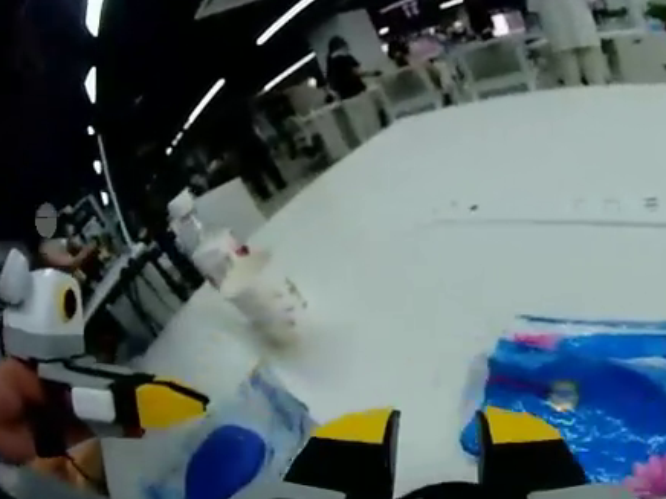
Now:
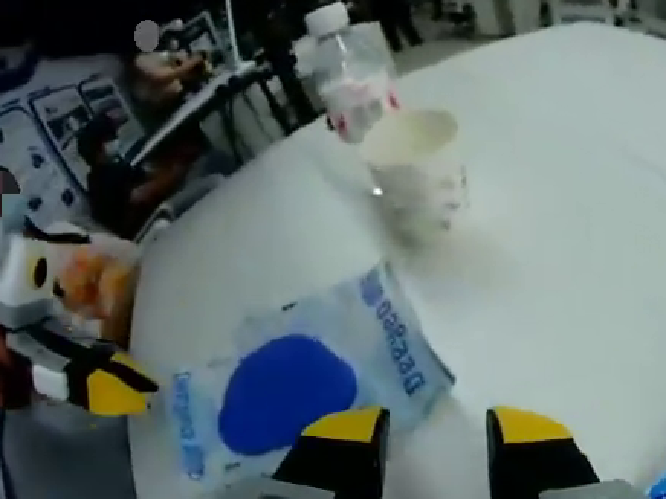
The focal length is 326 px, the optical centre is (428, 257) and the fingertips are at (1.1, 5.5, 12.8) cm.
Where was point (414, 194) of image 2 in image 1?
[259, 307]
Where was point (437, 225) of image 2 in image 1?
[285, 324]
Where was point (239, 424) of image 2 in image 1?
out of view
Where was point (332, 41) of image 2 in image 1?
[189, 220]
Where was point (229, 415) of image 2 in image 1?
[191, 494]
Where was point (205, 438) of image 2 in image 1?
out of view
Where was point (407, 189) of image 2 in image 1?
[253, 306]
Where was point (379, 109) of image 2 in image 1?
[230, 260]
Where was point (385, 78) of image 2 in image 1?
[229, 237]
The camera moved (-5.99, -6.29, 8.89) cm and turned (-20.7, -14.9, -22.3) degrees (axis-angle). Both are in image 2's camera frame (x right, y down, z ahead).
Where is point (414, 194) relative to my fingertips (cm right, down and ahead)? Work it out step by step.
Match in image 1: (259, 307)
Lens distortion: noticeable, but triangulation still works here
Without the rotation = (259, 307) rotated by (20.7, 14.9, 22.3) degrees = (366, 142)
Disparity in y = 142 − 194 = -52 px
Pixels from centre = 142 − 257 = -115 px
Depth = (focal length × move down − pixels from centre × move ahead) / disparity = (326 × (-6.29) − (-115) × 8.89) / (-52) = (-2050.54 − (-1022.35)) / (-52) = -1028.19 / (-52) = 19.8 cm
Right of the camera = (x − centre x) × depth / focal length = (414 − 428) × 19.8 / 326 = -0.9 cm
Down from the camera = (y − centre y) × depth / focal length = (194 − 257) × 19.8 / 326 = -3.8 cm
From the fingertips = (right, down, depth) − fingertips = (-0.9, -3.8, 19.8) − (1.1, 5.5, 12.8) = (-2.0, -9.3, 7.0) cm
Between the fingers? no
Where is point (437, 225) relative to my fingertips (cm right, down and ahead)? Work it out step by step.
Match in image 1: (285, 324)
Lens distortion: noticeable, but triangulation still works here
Without the rotation = (285, 324) rotated by (20.7, 14.9, 22.3) degrees = (384, 166)
Disparity in y = 166 − 225 = -59 px
Pixels from centre = 166 − 257 = -91 px
Depth = (focal length × move down − pixels from centre × move ahead) / disparity = (326 × (-6.29) − (-91) × 8.89) / (-59) = (-2050.54 − (-808.99)) / (-59) = -1241.55 / (-59) = 21.0 cm
Right of the camera = (x − centre x) × depth / focal length = (437 − 428) × 21.0 / 326 = 0.6 cm
Down from the camera = (y − centre y) × depth / focal length = (225 − 257) × 21.0 / 326 = -2.1 cm
From the fingertips = (right, down, depth) − fingertips = (0.6, -2.1, 21.0) − (1.1, 5.5, 12.8) = (-0.5, -7.6, 8.2) cm
Between the fingers? no
